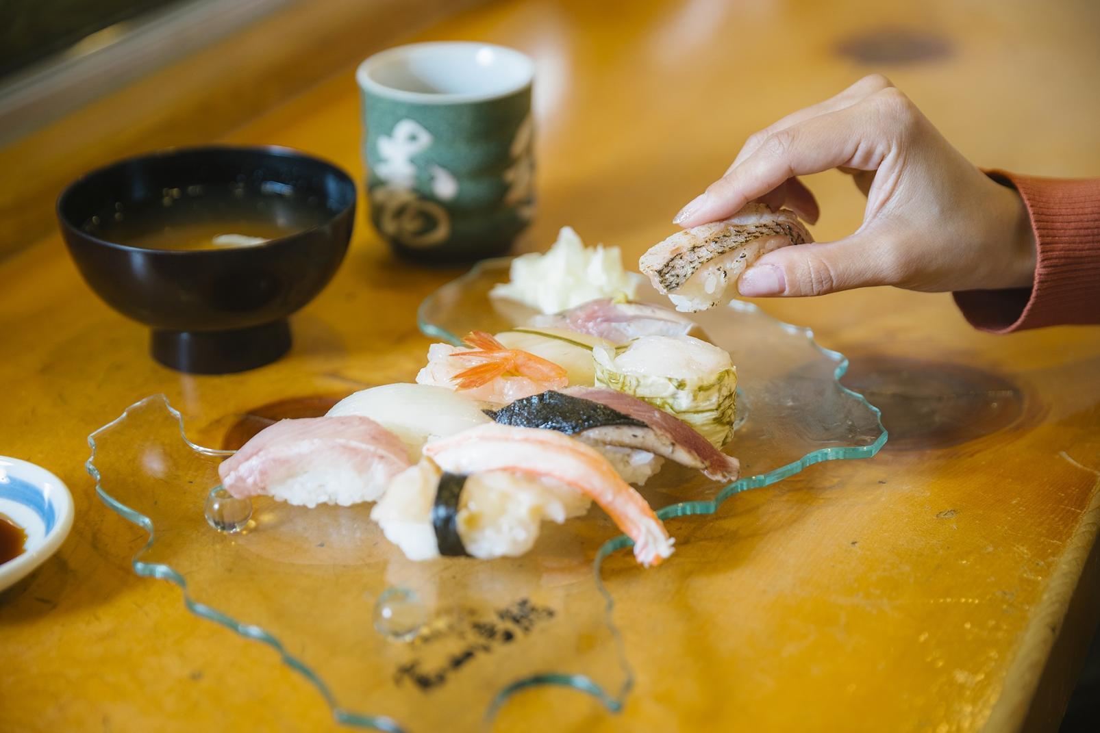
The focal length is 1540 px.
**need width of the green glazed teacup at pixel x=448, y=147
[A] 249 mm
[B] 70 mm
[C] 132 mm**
[B] 70 mm

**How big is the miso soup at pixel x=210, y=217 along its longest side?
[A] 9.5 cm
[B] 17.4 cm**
[A] 9.5 cm

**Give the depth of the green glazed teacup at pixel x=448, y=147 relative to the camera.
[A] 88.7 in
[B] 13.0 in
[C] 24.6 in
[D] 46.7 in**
[C] 24.6 in

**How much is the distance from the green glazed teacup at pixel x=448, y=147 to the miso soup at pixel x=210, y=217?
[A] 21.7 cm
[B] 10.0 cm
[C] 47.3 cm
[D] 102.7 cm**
[B] 10.0 cm

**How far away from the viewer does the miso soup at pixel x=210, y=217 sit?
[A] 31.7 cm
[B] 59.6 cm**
[B] 59.6 cm

